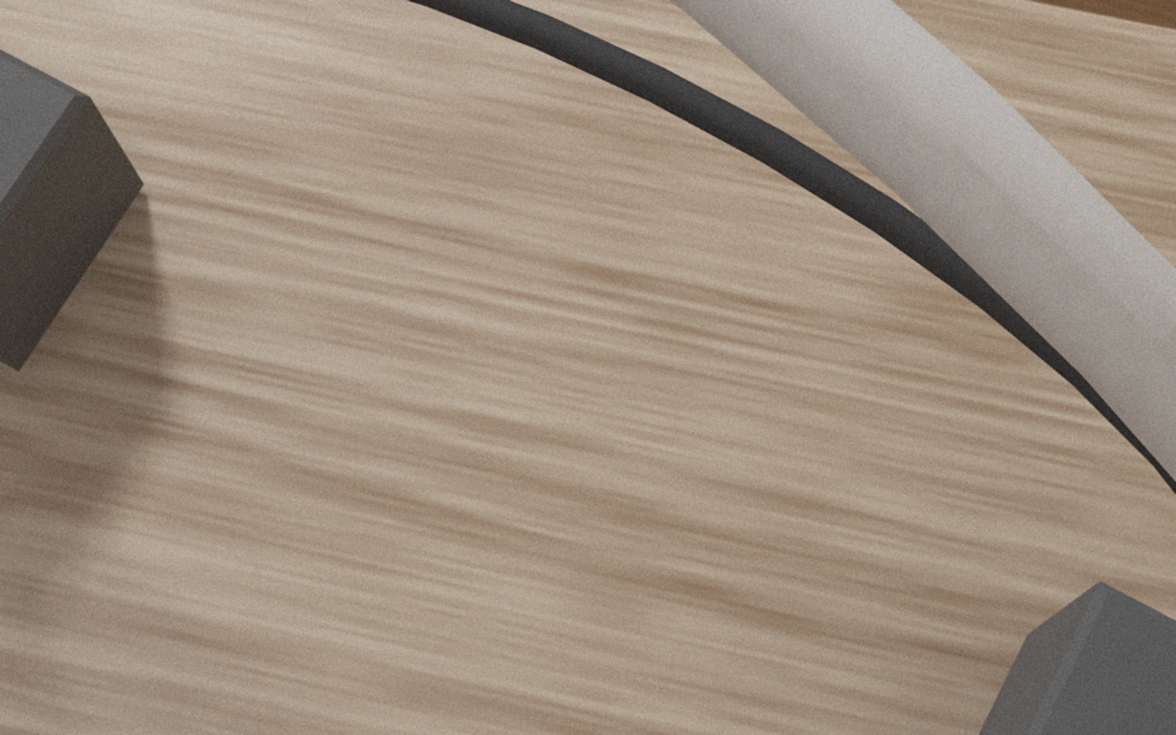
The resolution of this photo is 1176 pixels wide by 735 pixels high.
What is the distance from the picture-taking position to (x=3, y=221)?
1.281ft

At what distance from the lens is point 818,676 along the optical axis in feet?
1.35

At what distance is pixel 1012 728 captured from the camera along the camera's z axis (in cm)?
36.3

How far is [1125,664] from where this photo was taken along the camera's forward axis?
34.4cm

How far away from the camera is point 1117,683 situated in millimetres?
343

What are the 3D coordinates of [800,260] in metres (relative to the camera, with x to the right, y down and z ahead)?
(0.050, -0.025, 0.440)

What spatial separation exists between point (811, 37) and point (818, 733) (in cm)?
27.7

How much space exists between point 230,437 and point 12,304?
0.185ft

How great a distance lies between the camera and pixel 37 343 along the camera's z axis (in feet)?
1.42

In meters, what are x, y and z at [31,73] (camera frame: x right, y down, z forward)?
(-0.118, -0.063, 0.398)

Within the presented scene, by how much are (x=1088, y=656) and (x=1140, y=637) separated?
0.034 feet

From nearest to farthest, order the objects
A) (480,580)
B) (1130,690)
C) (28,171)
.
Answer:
(1130,690)
(28,171)
(480,580)

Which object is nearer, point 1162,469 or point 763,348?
point 1162,469

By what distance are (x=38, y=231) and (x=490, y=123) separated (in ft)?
0.36

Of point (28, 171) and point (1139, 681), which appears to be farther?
point (28, 171)

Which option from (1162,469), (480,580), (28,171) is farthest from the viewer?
(480,580)

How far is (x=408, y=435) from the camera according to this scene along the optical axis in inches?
16.87

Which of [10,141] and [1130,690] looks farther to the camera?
[10,141]

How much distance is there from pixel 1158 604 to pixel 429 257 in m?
0.18

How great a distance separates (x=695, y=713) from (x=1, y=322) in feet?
0.57

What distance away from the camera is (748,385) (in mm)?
431

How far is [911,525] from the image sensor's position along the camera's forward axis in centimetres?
42.1

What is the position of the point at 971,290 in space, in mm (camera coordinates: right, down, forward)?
(54, -11, 265)
